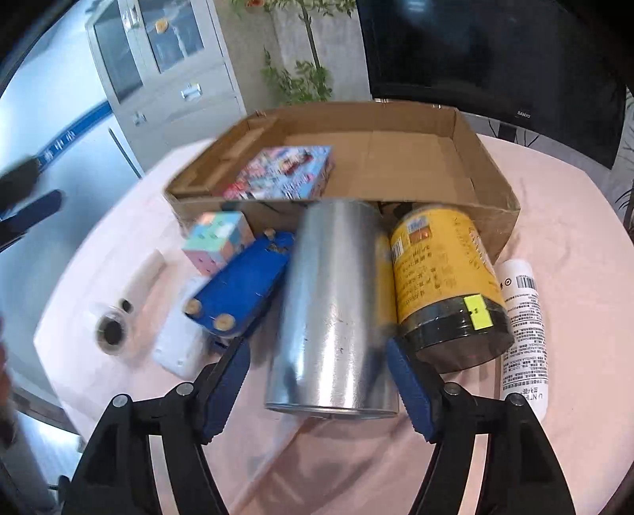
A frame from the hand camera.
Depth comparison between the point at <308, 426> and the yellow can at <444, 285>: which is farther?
The point at <308, 426>, I'd say.
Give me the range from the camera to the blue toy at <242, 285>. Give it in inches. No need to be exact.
The depth is 9 in.
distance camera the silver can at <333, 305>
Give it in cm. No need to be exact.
Roughly 15 cm from the viewpoint.
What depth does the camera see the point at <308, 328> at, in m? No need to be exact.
Approximately 0.14 m.
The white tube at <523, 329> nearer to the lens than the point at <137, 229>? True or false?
true
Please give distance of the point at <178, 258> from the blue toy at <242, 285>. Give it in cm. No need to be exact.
Roughly 18 cm.
